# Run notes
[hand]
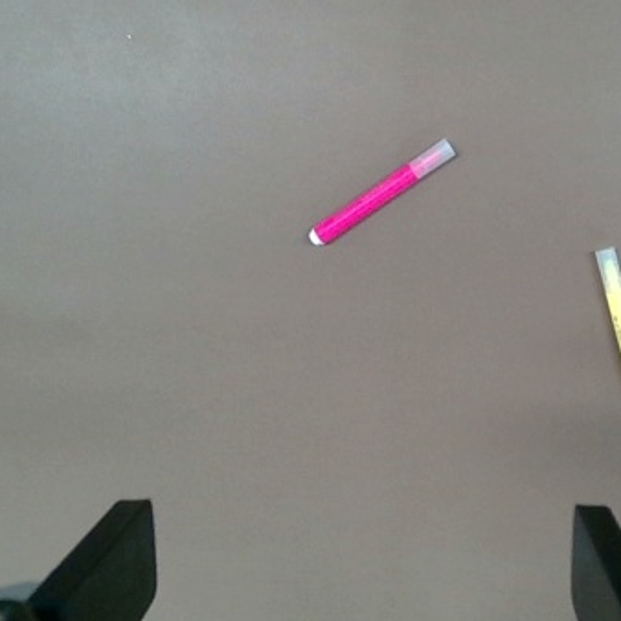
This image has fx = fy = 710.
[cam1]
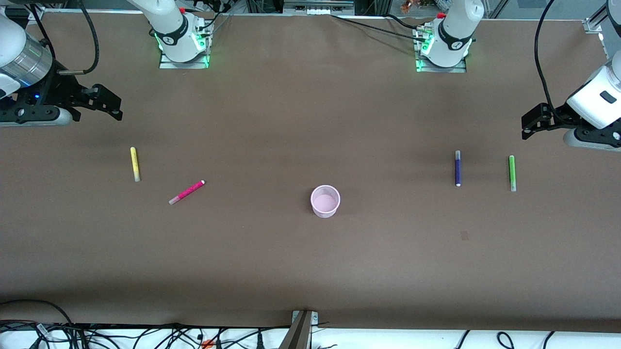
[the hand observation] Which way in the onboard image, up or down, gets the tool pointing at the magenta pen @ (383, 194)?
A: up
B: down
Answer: A: up
